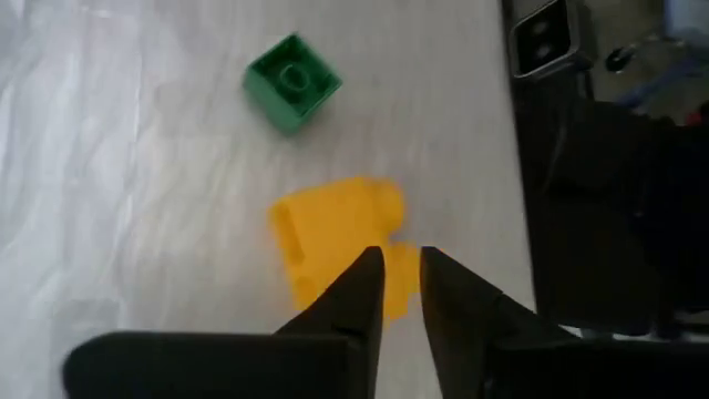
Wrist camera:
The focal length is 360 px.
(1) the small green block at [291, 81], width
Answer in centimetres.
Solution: 3.5 centimetres, roughly.
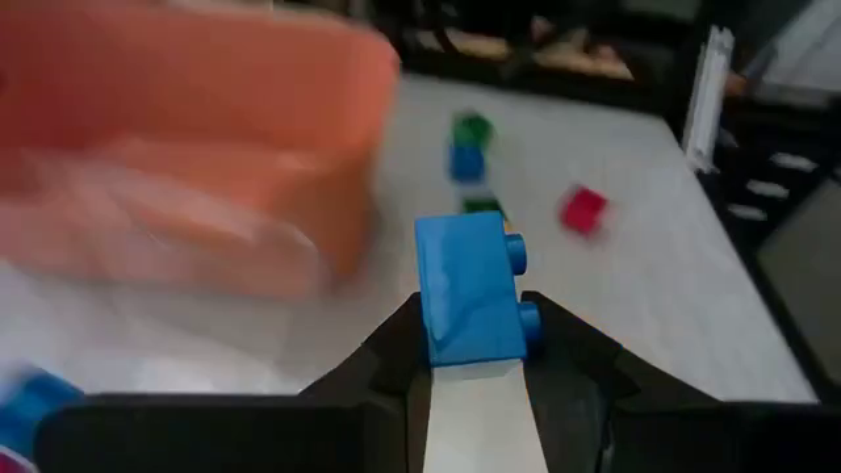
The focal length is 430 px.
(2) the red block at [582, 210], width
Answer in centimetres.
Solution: 3.0 centimetres, roughly.
